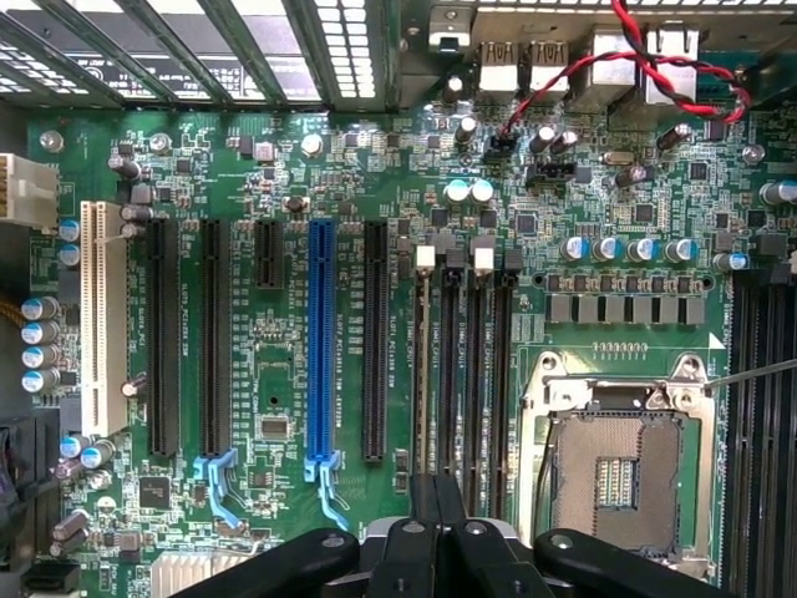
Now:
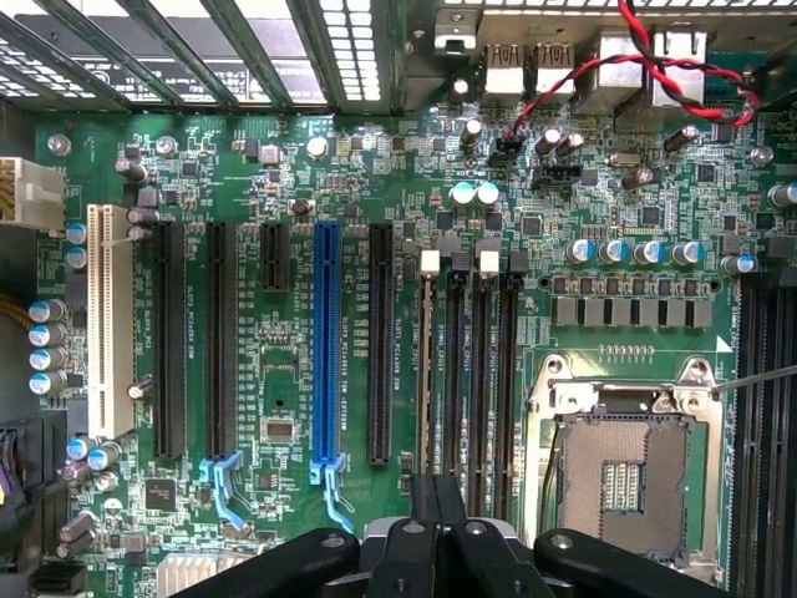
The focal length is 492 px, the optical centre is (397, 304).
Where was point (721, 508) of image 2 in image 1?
[713, 504]
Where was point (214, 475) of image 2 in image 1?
[209, 472]
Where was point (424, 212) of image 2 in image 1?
[418, 209]
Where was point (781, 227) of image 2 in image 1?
[772, 225]
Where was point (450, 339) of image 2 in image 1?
[444, 336]
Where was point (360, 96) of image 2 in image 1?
[355, 93]
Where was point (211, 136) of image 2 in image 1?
[205, 133]
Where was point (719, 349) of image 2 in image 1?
[711, 346]
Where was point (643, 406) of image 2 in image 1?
[636, 403]
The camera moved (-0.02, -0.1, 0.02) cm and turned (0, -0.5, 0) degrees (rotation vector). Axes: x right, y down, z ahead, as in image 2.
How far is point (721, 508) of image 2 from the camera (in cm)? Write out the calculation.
Match in image 1: (713, 504)
Lens distortion: small
With the camera's turn undone = (713, 504) rotated by (0, 0.5, 0) degrees = (719, 505)
Disparity in y = 505 − 508 = -3 px, too small to triangulate
Depth by eye ≈ 19.2 cm
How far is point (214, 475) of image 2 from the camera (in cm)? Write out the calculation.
Match in image 1: (209, 472)
Lens distortion: small
With the camera's turn undone = (209, 472) rotated by (0, 0.5, 0) degrees = (214, 471)
Disparity in y = 471 − 475 = -4 px, too small to triangulate
Depth by eye ≈ 17.9 cm
